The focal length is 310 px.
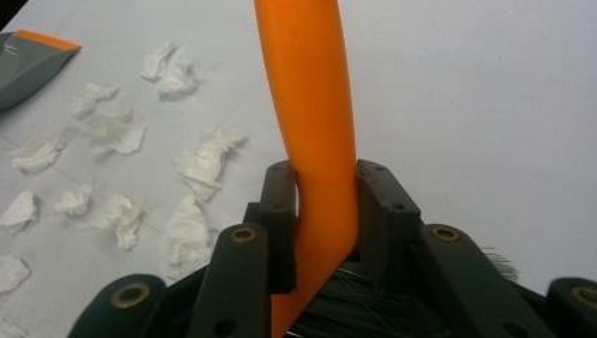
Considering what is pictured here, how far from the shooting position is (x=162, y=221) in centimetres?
23.4

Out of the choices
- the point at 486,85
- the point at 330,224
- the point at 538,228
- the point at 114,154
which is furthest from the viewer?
the point at 114,154

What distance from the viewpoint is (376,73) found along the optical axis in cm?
22.6

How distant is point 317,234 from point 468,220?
0.363 feet

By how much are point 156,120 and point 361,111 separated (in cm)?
18.7

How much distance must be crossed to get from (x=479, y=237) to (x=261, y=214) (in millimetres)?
141

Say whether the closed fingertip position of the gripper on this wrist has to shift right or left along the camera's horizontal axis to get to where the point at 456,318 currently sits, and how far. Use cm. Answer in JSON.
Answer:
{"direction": "right", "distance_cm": 1.8}

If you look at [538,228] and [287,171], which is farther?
[538,228]

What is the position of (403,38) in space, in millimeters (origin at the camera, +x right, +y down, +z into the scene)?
(80, -99, 232)

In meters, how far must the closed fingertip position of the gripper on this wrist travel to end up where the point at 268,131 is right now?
0.133

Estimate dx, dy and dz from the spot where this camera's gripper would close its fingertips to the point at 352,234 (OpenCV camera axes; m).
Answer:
(0.010, 0.016, -0.007)

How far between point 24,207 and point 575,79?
0.442 metres

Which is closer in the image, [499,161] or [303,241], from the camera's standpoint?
[303,241]

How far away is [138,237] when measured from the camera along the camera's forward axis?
23.5 centimetres

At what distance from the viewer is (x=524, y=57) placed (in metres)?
0.196

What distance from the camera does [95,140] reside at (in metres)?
0.301

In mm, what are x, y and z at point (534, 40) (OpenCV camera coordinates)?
(154, -84, 198)

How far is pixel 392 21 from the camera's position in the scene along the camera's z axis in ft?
0.793

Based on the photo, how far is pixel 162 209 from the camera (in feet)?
0.783

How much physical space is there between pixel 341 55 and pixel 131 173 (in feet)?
0.784

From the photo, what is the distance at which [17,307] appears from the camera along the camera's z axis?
24.4cm

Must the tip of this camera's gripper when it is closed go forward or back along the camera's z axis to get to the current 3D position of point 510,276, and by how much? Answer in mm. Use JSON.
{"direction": "forward", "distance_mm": 40}

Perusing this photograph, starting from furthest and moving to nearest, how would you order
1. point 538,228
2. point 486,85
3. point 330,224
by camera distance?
point 486,85, point 538,228, point 330,224

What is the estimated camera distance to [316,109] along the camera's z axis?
89mm

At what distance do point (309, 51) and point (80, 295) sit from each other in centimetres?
25.7

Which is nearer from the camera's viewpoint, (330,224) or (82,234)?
(330,224)

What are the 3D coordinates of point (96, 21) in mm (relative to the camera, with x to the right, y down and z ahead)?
(-266, -194, 401)
